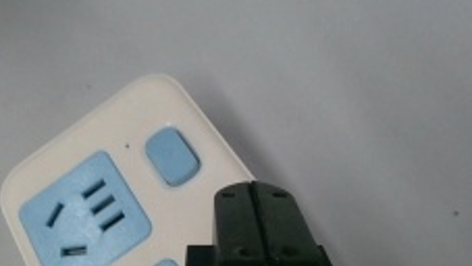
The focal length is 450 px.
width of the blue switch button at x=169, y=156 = 1.2cm
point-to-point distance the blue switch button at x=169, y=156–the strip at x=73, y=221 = 3.5cm
